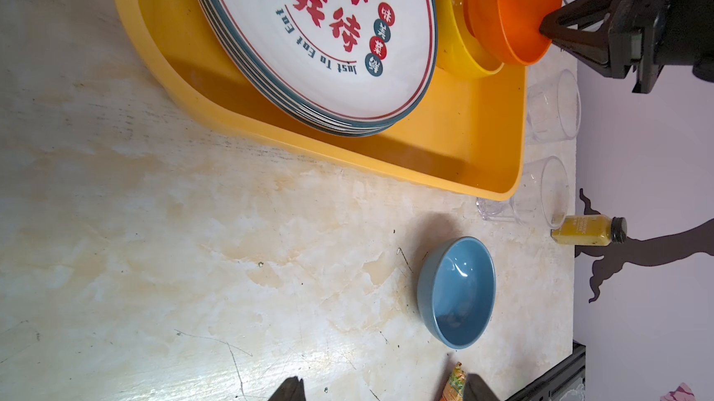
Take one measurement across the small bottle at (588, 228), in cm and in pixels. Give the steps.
Physical span ≈ 5.2 cm
Endpoints: (588, 245), (589, 215)
Span in pixels = sqrt((589 - 588)^2 + (245 - 215)^2) = 30 px
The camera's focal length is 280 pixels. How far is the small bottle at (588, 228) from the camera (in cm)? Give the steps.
Depth = focal length * physical span / span in pixels = 280 * 5.2 / 30 = 48.5 cm
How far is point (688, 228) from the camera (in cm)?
53.8
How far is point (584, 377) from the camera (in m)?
0.670
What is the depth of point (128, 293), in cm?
17.1
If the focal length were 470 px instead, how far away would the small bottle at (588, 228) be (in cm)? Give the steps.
Depth = focal length * physical span / span in pixels = 470 * 5.2 / 30 = 81.5 cm
